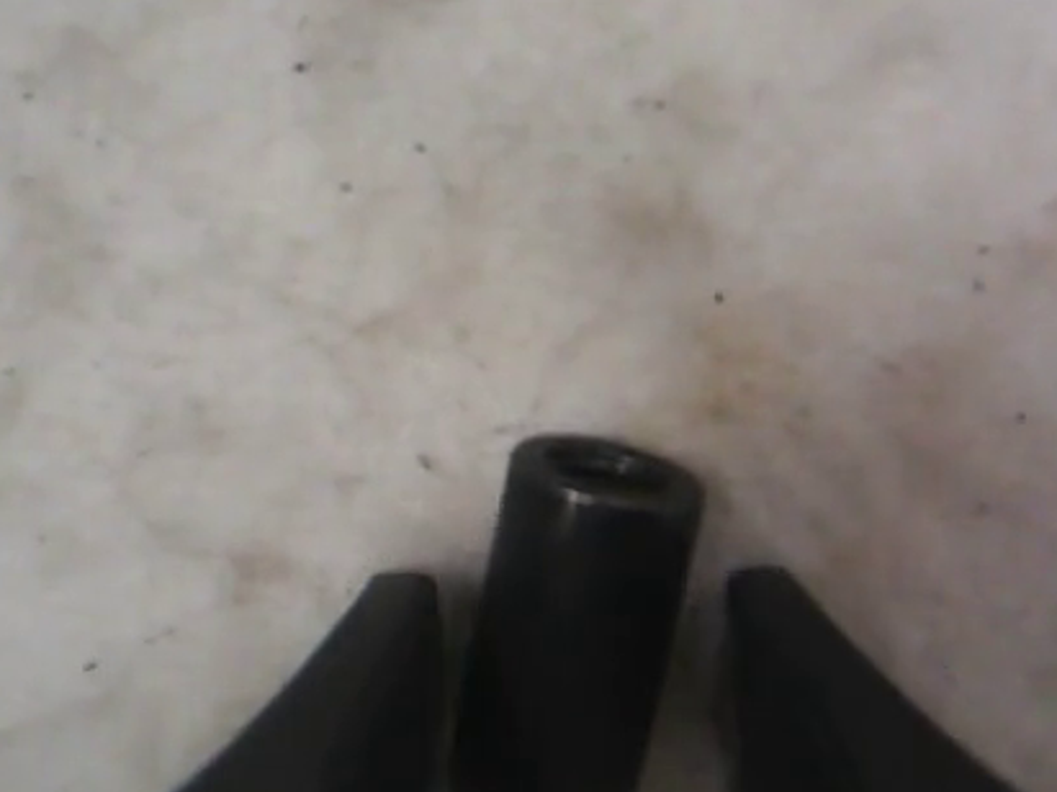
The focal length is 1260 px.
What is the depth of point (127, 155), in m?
0.12
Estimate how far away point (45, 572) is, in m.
0.12
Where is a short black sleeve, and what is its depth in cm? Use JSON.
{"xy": [572, 636], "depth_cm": 10.7}
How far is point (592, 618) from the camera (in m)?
0.11
